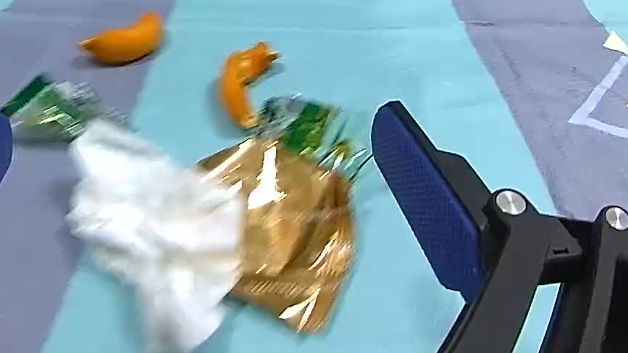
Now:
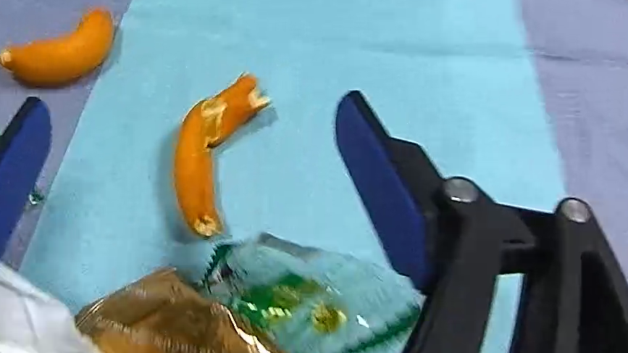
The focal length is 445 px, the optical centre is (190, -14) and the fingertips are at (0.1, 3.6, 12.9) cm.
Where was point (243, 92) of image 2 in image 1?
[261, 51]
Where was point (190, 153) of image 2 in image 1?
[232, 82]
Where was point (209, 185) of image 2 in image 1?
[247, 104]
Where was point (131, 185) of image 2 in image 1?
[190, 112]
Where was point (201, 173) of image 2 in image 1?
[241, 96]
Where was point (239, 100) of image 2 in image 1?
[259, 54]
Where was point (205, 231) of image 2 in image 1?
[248, 125]
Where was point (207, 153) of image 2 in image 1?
[242, 88]
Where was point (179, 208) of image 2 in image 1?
[229, 116]
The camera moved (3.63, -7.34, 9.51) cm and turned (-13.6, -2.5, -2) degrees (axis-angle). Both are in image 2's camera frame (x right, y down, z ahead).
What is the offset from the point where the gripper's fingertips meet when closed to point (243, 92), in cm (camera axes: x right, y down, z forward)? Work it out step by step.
Match in image 1: (261, 51)
Lens distortion: small
Without the rotation = (261, 51) rotated by (13.6, 2.5, 2) degrees = (280, -52)
Parallax in y = -52 - 92 = -144 px
Pixels from centre = -52 - (-14) = -38 px
Depth = (focal length * move down - pixels from centre * move ahead) / parallax = (445 * (-7.34) - (-38) * 9.51) / (-144) = (-3266.3 - (-361.38)) / (-144) = -2904.92 / (-144) = 20.2 cm
Right of the camera = (x - centre x) * depth / focal length = (243 - 190) * 20.2 / 445 = 2.4 cm
Down from the camera = (y - centre y) * depth / focal length = (92 - (-14)) * 20.2 / 445 = 4.8 cm
Offset = (right, down, depth) - fingertips = (2.4, 4.8, 20.2) - (0.1, 3.6, 12.9) = (2.3, 1.2, 7.3) cm
Between the fingers? no
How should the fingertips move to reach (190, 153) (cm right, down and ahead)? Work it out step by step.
Match in image 1: (232, 82)
Lens distortion: small
Without the rotation = (232, 82) rotated by (13.6, 2.5, 2) degrees = (249, -23)
Parallax in y = -23 - 153 = -176 px
Pixels from centre = -23 - (-14) = -9 px
Depth = (focal length * move down - pixels from centre * move ahead) / parallax = (445 * (-7.34) - (-9) * 9.51) / (-176) = (-3266.3 - (-85.59)) / (-176) = -3180.71 / (-176) = 18.1 cm
Right of the camera: about 0.0 cm
Down from the camera: about 7.1 cm
Offset = (right, down, depth) - fingertips = (0.0, 7.1, 18.1) - (0.1, 3.6, 12.9) = (-0.1, 3.5, 5.2) cm
Between the fingers? no
